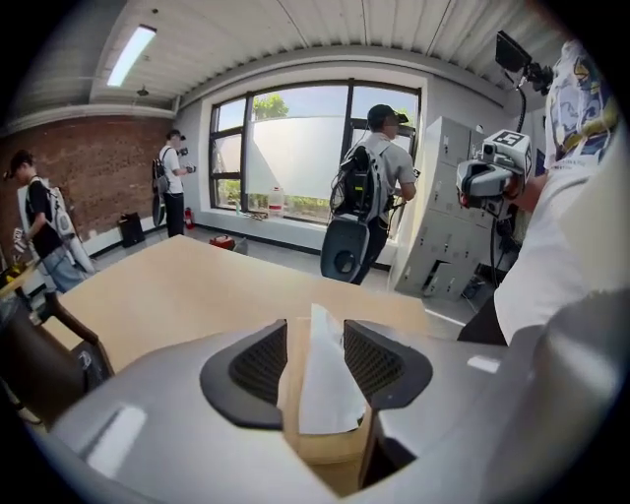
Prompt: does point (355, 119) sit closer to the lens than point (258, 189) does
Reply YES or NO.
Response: YES

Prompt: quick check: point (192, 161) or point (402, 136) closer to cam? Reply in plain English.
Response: That's point (402, 136).

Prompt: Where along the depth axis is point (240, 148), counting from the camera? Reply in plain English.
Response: It's about 213 centimeters away.

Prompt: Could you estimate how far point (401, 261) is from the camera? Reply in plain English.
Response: It's about 156 centimeters away.

